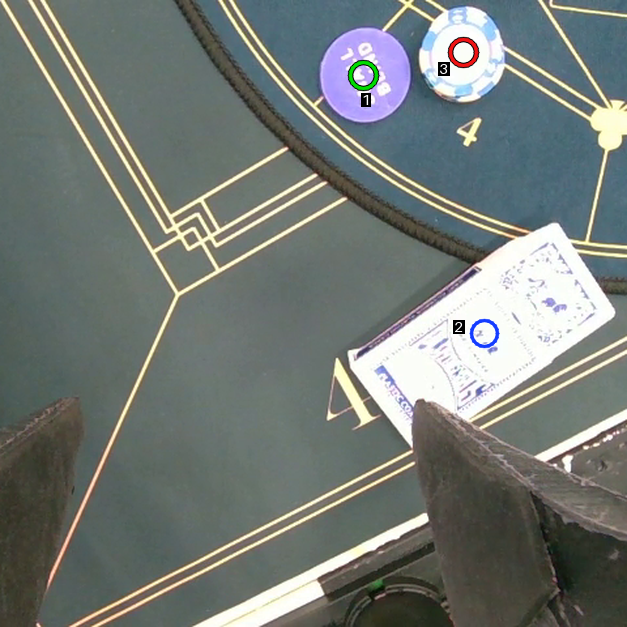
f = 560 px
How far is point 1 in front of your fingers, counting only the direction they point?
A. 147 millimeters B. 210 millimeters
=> B
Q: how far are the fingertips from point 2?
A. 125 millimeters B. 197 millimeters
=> B
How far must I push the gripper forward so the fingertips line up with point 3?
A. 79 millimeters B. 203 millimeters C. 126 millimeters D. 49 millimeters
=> B
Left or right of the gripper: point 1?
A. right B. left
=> A
